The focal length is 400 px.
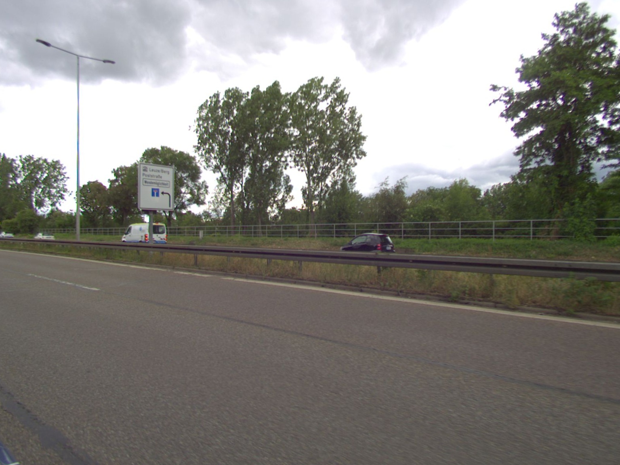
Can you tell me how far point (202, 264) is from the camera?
14496 mm

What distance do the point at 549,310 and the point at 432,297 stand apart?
6.87 feet

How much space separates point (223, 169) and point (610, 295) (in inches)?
1748

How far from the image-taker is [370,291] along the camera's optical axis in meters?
9.39

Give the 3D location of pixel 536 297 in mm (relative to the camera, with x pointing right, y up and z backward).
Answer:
(4289, -1197, -7789)

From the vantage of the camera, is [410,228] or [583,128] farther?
[410,228]

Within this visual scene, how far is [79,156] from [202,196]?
38423 mm

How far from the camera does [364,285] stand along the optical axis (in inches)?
388

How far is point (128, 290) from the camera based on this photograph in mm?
10288

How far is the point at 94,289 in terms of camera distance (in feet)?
34.4

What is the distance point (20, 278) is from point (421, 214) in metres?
26.1

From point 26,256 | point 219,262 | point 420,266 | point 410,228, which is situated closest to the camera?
point 420,266

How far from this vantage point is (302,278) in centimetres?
1091

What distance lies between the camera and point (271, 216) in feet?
165

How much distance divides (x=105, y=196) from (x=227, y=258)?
192 feet

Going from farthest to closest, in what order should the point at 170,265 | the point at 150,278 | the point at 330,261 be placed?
1. the point at 170,265
2. the point at 150,278
3. the point at 330,261

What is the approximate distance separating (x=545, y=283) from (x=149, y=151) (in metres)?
59.2

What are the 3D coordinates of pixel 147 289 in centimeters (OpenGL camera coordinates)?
(-421, -143, -1030)

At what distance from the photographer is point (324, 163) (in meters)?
38.7

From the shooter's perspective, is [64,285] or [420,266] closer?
[420,266]

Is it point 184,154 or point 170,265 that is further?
point 184,154

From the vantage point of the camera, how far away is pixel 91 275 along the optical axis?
532 inches

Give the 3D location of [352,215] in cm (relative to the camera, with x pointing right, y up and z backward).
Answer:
(423, 165, -4038)
